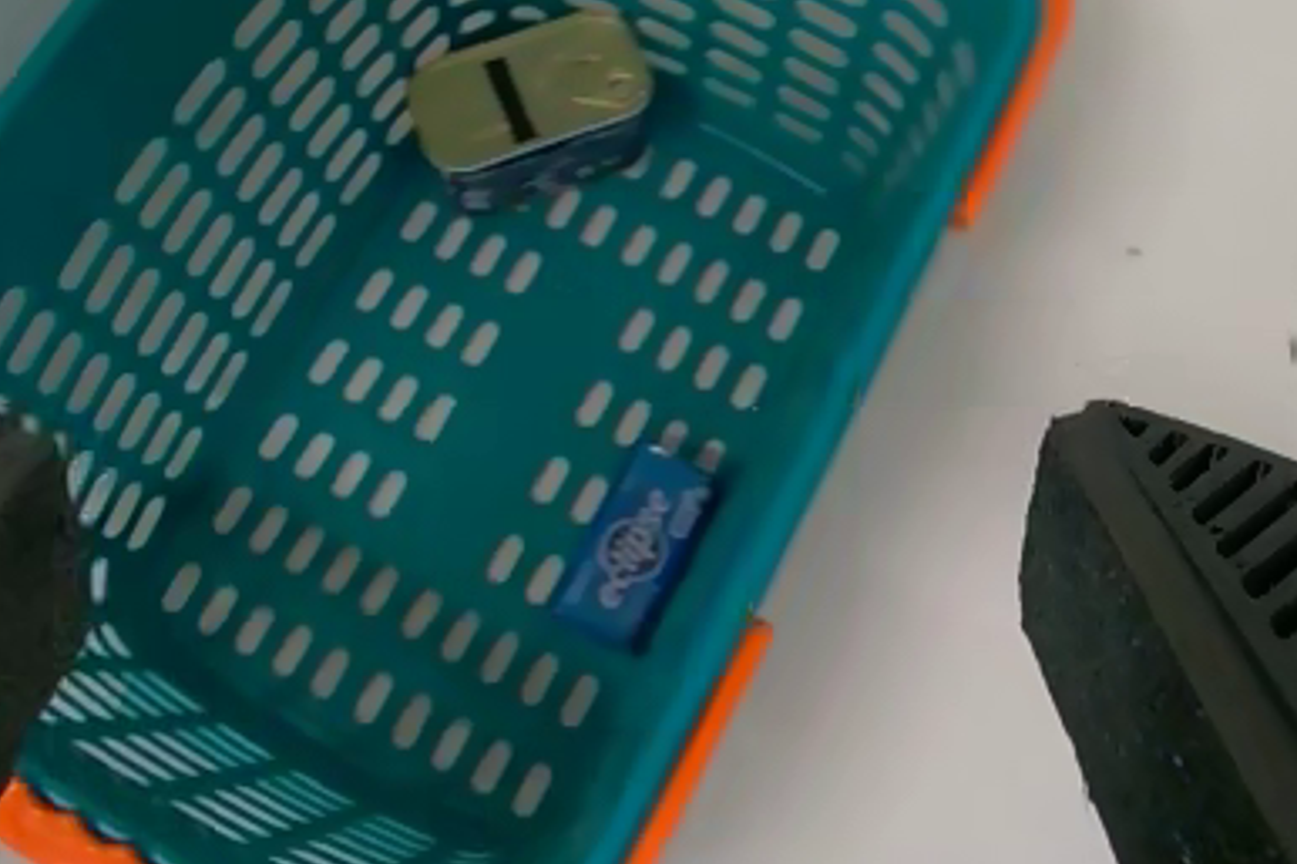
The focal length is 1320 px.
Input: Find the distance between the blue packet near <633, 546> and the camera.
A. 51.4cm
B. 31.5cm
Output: A
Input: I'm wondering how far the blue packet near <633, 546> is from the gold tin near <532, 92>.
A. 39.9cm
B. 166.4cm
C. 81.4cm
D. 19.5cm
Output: D
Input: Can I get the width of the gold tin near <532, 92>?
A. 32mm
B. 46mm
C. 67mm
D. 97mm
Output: C
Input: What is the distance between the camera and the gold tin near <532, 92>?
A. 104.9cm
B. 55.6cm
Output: B
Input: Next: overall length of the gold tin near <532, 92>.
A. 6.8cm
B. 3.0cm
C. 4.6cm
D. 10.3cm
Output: D
